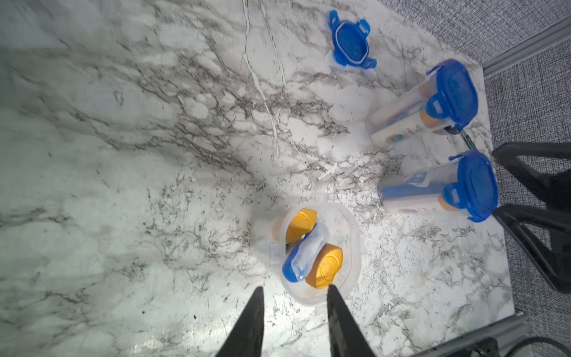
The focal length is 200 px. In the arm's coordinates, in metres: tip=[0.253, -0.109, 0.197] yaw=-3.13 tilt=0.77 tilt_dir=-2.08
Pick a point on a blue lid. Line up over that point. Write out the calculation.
Blue lid: pixel (473, 194)
Going straight down, the gripper lands at: (230, 248)
Offset right in the picture ≈ 0.272 m
Offset up in the picture ≈ 0.062 m
Picture right, in the arm's axes = (cos(yaw), sin(yaw)) = (cos(-3.13), sin(-3.13)) = (-1.000, -0.012)
Picture up, in the arm's axes = (-sin(yaw), cos(yaw)) = (0.012, -1.000)
Move = offset right × picture right + offset up × picture up = 0.272 × (-1.000, -0.012) + 0.062 × (0.012, -1.000) = (-0.271, -0.065) m
Target = tip + move = (0.253, -0.109) + (-0.271, -0.065) = (-0.018, -0.174) m
Length of the move = √((-0.271)² + (-0.065)²) = 0.279 m
Lined up before the move (within 0.02 m)? 0.279 ≥ 0.02, so no
